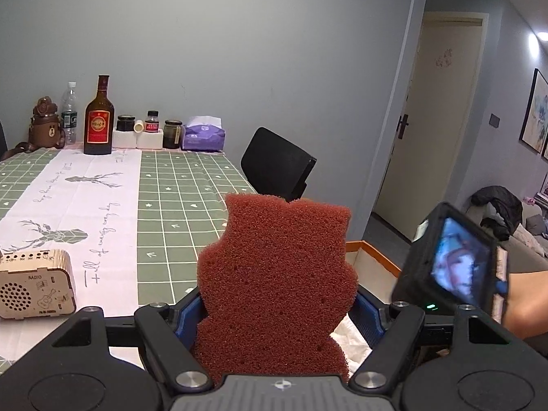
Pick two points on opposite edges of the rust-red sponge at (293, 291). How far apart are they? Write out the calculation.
True size: about 5.8 cm
Edge pixels: (199, 287), (354, 295)
Apparent size = sqrt((354 - 199)^2 + (295 - 287)^2) = 155 px
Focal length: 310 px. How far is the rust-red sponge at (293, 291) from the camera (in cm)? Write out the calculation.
Depth = focal length * true size / apparent size = 310 * 5.8 / 155 = 11.6 cm
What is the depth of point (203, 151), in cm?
105.2
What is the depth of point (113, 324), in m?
0.086
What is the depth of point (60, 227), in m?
0.424
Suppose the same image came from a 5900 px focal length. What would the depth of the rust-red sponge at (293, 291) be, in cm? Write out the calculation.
Depth = focal length * true size / apparent size = 5900 * 5.8 / 155 = 220.8 cm
